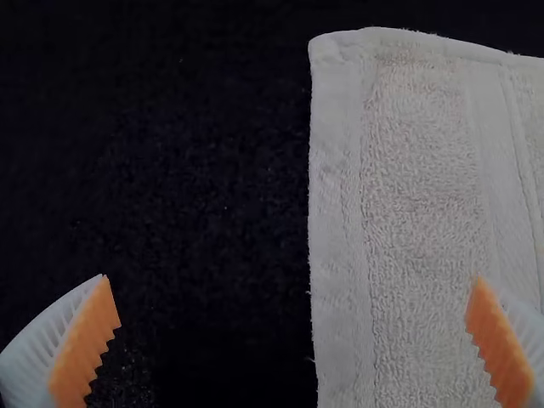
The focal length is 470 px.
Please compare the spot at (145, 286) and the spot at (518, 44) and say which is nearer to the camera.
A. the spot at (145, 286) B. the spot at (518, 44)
A
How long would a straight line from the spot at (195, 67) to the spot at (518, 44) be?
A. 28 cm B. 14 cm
B
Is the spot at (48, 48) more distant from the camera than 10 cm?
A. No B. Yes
B
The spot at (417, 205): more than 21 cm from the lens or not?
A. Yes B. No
B
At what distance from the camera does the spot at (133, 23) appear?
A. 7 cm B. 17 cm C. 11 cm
B
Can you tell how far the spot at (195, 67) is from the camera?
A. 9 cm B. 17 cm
B
